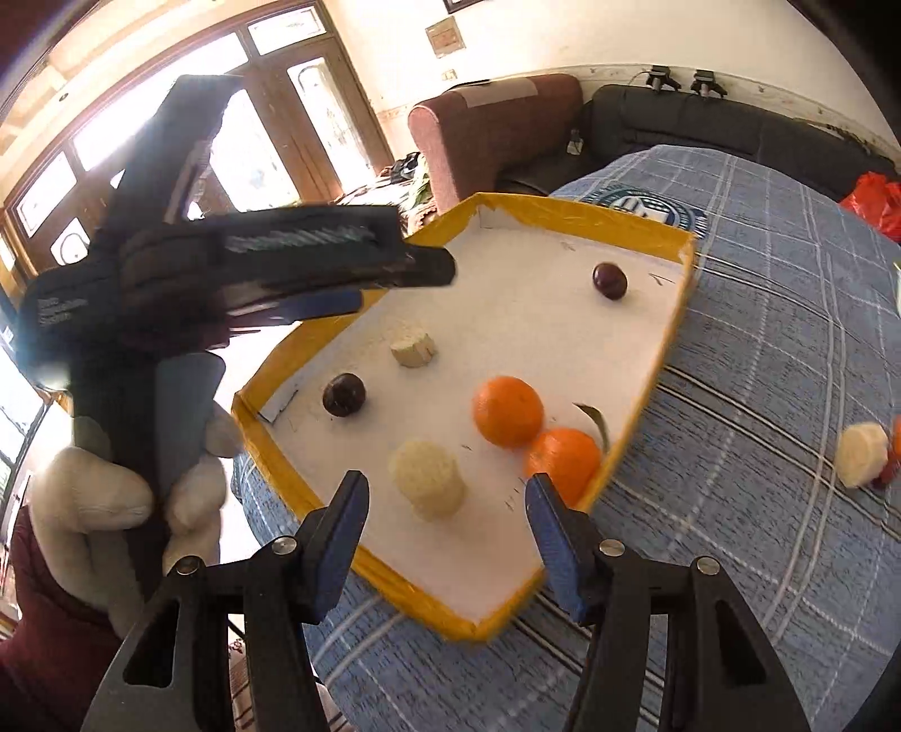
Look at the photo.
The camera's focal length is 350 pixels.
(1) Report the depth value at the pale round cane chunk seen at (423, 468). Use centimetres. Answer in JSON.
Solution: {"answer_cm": 15.1}
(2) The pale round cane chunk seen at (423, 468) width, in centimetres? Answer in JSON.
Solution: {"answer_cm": 2.8}
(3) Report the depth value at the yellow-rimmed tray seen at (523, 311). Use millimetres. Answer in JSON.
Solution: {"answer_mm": 247}
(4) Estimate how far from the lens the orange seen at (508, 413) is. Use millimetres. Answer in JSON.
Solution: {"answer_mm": 163}
